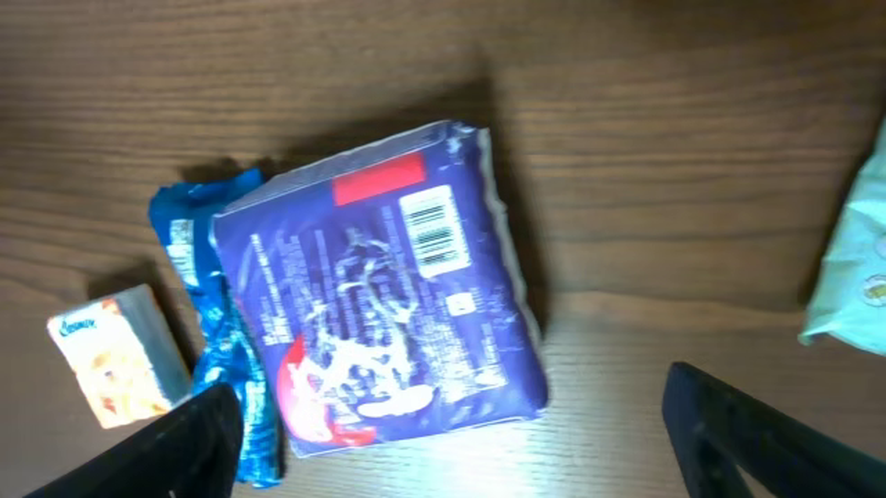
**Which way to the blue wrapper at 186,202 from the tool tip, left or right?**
left

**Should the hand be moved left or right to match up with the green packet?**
right

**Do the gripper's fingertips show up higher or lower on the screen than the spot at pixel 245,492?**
higher

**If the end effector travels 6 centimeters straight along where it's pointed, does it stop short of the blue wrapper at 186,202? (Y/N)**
Y

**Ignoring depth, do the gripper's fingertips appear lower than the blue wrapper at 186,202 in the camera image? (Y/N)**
Y

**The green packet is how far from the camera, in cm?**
18.4

